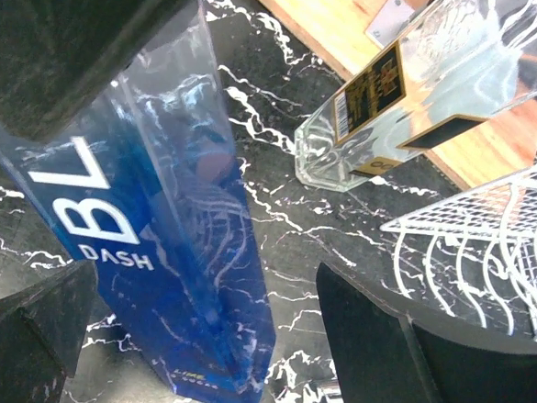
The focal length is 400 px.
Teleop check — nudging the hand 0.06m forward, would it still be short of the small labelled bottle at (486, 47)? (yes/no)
Yes

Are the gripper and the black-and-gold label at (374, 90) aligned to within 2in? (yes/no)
No

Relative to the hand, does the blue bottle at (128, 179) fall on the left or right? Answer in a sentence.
To center on the blue bottle at (128, 179), the arm must translate left.

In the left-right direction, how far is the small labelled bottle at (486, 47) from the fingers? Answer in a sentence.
Centering the tool tip on the small labelled bottle at (486, 47) calls for a sideways translation of 15.3cm to the right.

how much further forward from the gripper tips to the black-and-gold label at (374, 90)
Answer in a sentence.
Counting only the direction the gripper points, the black-and-gold label at (374, 90) is ahead of the jaw tips by 16.4cm.

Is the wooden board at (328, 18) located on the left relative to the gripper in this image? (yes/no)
No

